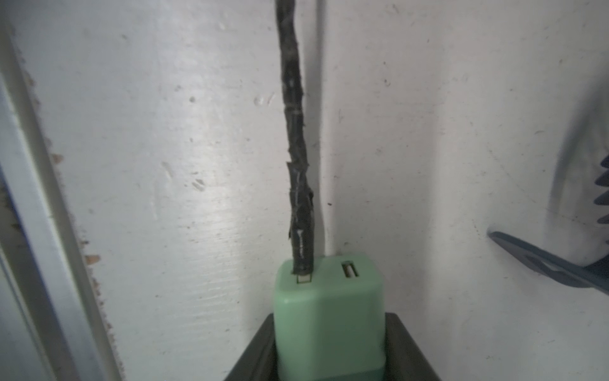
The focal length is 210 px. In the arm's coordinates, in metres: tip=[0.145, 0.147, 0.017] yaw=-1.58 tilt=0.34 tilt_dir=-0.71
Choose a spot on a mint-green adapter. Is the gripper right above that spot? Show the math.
Mint-green adapter: at (328, 318)
Going straight down, the gripper lands at: (327, 320)
Gap right in the image ≈ -0.005 m
Gap up in the image ≈ 0.019 m
Image right, in the arm's axes = (cos(yaw), sin(yaw)) = (cos(-1.58), sin(-1.58)) = (-0.009, -1.000)
Image up, in the arm's axes = (-sin(yaw), cos(yaw)) = (1.000, -0.009)
Move = gap right × image right + gap up × image up = -0.005 × (-0.009, -1.000) + 0.019 × (1.000, -0.009) = (0.019, 0.005) m
New position = tip + move = (0.145, 0.147) + (0.019, 0.005) = (0.164, 0.152) m
Distance to move = √(0.019² + 0.005²) = 0.01965 m
Lined up (within 0.02 m)? 0.01965 < 0.02, so yes
